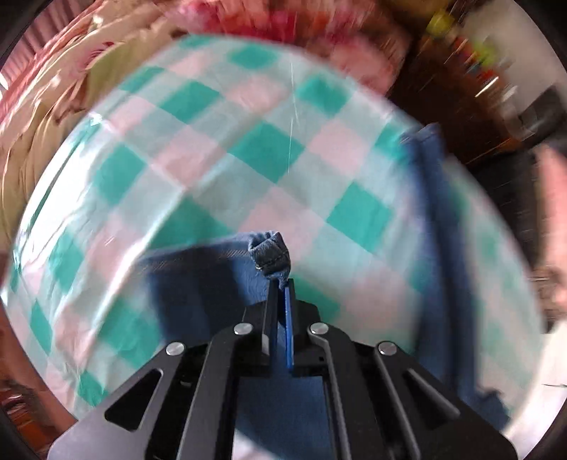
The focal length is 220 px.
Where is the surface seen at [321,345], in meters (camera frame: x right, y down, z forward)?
(0.014, 0.042, 0.073)

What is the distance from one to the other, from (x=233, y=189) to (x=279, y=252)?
3.19 inches

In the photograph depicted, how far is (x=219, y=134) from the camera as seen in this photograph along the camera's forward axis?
0.593 ft

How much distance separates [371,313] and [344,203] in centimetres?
10.0

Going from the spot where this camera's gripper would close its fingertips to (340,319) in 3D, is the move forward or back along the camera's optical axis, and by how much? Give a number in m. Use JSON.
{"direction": "forward", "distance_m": 0.033}

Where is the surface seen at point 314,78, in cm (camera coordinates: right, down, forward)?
(3.6, -18.6, 21.2)

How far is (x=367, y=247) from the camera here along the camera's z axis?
18.2 centimetres

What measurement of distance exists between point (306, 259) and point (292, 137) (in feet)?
0.375

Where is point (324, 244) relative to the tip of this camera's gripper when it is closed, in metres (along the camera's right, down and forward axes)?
(0.033, -0.026, 0.047)

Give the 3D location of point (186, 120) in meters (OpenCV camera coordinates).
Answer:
(-0.095, -0.110, 0.177)

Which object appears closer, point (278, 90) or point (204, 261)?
point (204, 261)

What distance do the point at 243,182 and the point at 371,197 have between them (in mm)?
117

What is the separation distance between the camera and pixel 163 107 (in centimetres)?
17.5

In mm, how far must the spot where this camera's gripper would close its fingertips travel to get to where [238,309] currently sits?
38

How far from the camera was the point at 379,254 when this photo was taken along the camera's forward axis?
0.599 feet

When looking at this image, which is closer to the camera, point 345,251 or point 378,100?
point 345,251

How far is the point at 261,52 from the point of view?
0.210m

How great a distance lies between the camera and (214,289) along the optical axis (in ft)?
0.477

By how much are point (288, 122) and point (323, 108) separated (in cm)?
4.8

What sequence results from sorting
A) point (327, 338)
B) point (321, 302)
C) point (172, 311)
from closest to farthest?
1. point (327, 338)
2. point (172, 311)
3. point (321, 302)

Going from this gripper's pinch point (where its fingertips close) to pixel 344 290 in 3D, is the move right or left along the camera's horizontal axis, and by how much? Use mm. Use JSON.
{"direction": "right", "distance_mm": 49}

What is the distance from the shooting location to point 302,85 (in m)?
0.207

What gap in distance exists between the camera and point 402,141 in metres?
0.211

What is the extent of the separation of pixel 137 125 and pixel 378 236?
0.264m

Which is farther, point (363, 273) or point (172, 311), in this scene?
point (363, 273)

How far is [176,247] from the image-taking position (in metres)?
0.154

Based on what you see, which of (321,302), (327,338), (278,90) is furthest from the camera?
(278,90)
